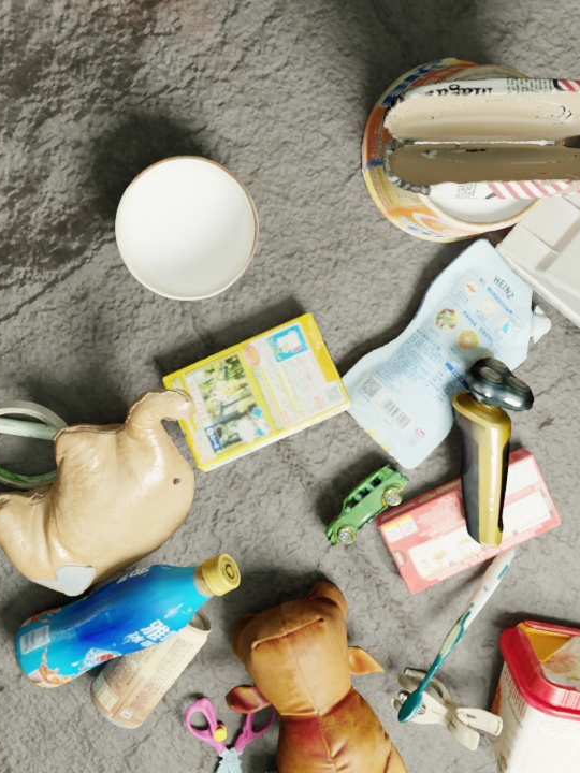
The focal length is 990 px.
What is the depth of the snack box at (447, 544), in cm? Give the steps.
Edge pixels: (392, 557), (545, 483)
Physical size ≈ 15.5 cm
Size in the image = √((545 − 392)² + (557 − 483)²) = 170 px
Distance = focal length × physical size ÷ size in the image = 990 × 15.5 ÷ 170 = 90.3 cm
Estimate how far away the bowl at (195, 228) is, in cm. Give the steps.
Edge pixels: (186, 156), (186, 301)
Physical size ≈ 11.8 cm
Size in the image = 301 − 156 = 145 px
Distance = focal length × physical size ÷ size in the image = 990 × 11.8 ÷ 145 = 80.6 cm
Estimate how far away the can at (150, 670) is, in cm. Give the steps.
Edge pixels: (199, 612), (112, 723)
Physical size ≈ 12.7 cm
Size in the image = √((199 − 112)² + (723 − 612)²) = 141 px
Distance = focal length × physical size ÷ size in the image = 990 × 12.7 ÷ 141 = 89.2 cm
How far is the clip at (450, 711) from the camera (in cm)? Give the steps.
Edge pixels: (398, 680), (500, 734)
Physical size ≈ 10.6 cm
Size in the image = √((500 − 398)² + (734 − 680)²) = 115 px
Distance = focal length × physical size ÷ size in the image = 990 × 10.6 ÷ 115 = 91.3 cm
